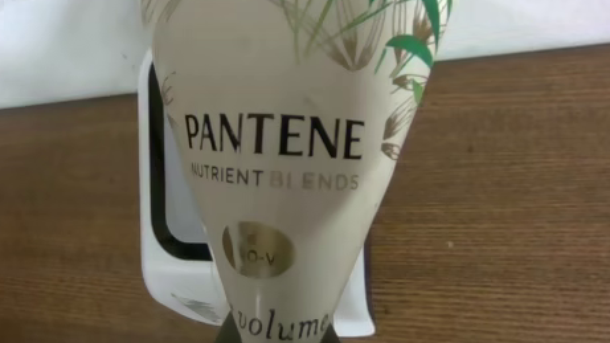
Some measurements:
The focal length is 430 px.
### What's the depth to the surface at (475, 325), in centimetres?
18.6

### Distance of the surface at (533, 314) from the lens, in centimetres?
18.3

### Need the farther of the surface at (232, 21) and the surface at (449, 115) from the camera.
surface at (449, 115)

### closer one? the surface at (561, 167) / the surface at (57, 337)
surface at (561, 167)

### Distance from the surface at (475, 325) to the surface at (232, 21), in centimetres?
17.4

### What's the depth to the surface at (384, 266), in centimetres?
20.4

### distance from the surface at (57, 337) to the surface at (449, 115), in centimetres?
24.7

